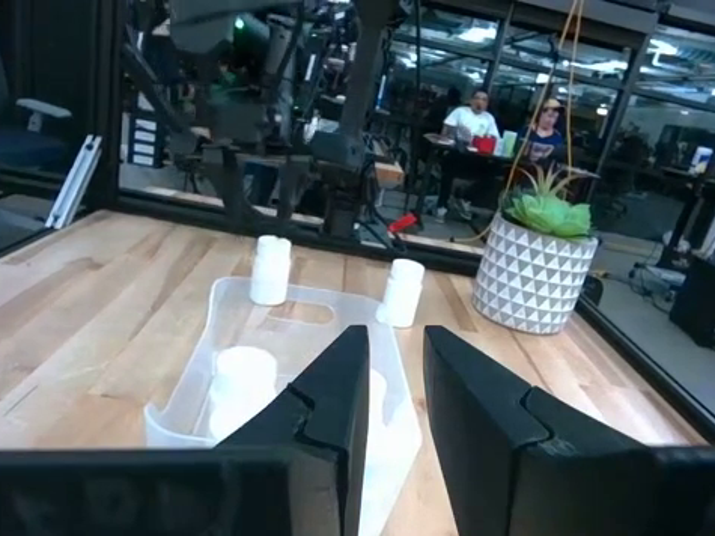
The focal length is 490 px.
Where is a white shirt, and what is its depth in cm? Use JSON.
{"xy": [474, 125], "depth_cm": 349.5}
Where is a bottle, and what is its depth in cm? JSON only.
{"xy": [404, 285], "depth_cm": 54.7}
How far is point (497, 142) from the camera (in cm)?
355.2
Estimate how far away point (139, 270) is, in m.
0.57
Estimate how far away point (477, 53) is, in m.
3.75
